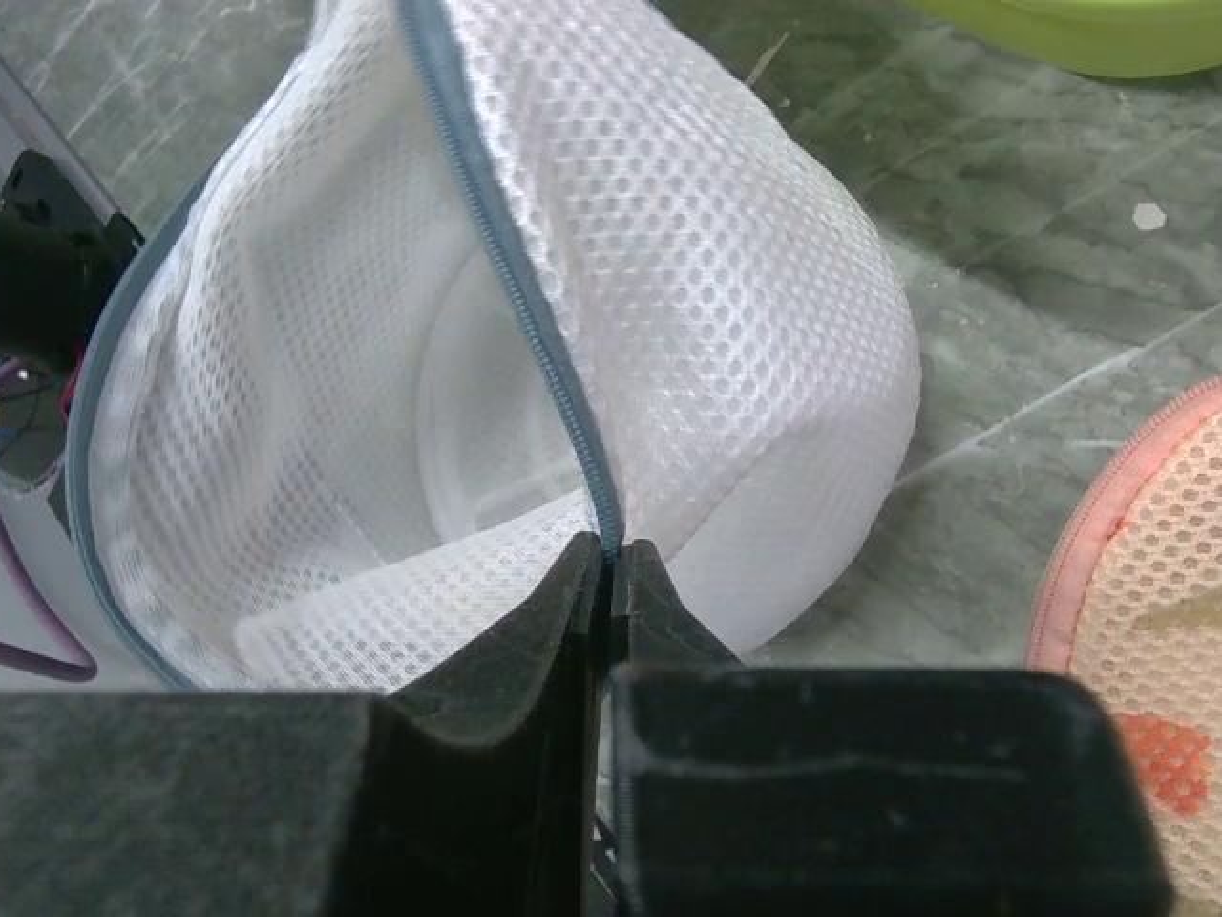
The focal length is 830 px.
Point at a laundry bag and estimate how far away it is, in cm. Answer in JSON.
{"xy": [417, 428], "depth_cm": 22.7}
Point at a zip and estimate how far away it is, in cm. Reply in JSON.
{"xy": [602, 491], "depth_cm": 13.3}
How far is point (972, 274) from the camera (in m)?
0.218
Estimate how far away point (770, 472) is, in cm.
15.4
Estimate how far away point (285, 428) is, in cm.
19.3
